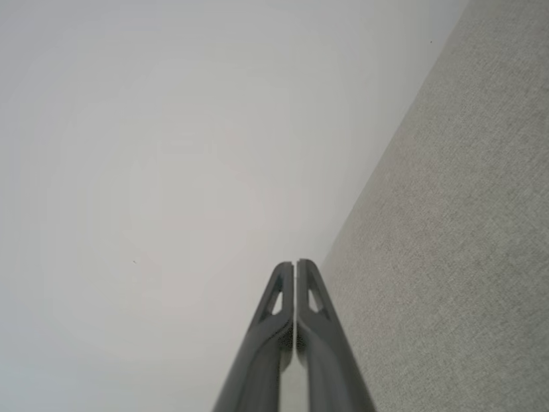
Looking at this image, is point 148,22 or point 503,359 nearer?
point 503,359

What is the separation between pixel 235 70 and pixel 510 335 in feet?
1.47

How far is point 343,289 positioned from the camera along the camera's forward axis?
361mm

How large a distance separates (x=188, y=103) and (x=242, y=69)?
9.2 cm

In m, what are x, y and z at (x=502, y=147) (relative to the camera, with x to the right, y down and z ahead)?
(0.143, -0.037, 0.198)

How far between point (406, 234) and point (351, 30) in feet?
1.09

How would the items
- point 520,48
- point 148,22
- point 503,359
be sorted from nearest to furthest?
1. point 503,359
2. point 520,48
3. point 148,22

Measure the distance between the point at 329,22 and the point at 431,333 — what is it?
425 mm

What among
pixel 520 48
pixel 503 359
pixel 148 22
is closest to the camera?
pixel 503 359

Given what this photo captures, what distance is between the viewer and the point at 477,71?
253 mm

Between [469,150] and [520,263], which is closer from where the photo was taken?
[520,263]

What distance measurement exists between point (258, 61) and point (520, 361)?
45.4 cm

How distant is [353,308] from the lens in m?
0.32

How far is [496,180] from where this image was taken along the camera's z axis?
195 millimetres

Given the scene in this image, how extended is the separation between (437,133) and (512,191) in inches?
4.52

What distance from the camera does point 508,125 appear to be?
0.656 ft

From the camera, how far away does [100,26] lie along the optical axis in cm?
44.4

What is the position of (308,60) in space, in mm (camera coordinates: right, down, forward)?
(50, -211, 474)

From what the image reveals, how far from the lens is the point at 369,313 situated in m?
0.29

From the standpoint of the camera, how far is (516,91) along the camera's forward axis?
0.20m

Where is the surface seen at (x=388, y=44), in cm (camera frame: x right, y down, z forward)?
(16.5, -23.3, 46.5)

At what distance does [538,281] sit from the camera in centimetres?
15.1

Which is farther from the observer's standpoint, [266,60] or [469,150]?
[266,60]
